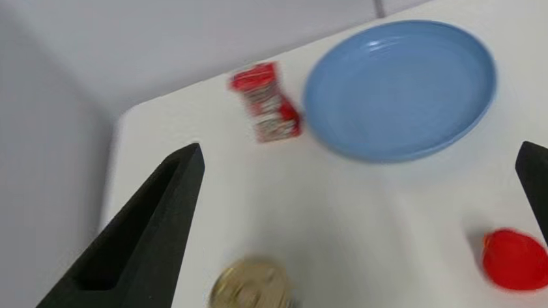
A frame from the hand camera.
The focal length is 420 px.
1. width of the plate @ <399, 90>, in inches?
7.9
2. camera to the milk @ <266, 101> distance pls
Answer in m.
0.421
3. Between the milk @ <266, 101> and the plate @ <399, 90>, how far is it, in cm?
14.4
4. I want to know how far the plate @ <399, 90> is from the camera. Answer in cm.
45.9
